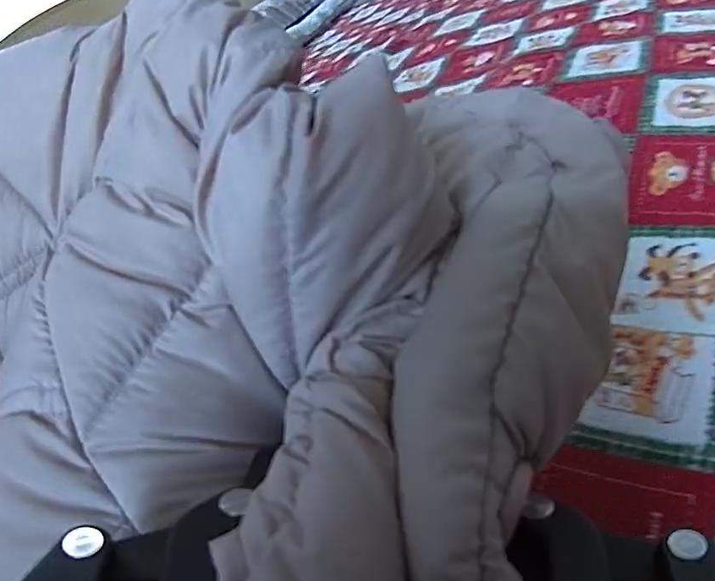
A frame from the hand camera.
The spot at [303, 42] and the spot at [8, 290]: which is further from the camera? The spot at [303, 42]
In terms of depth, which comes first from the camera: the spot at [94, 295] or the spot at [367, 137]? The spot at [367, 137]
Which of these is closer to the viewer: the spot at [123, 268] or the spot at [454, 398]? The spot at [454, 398]
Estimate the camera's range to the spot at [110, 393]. 0.105 meters
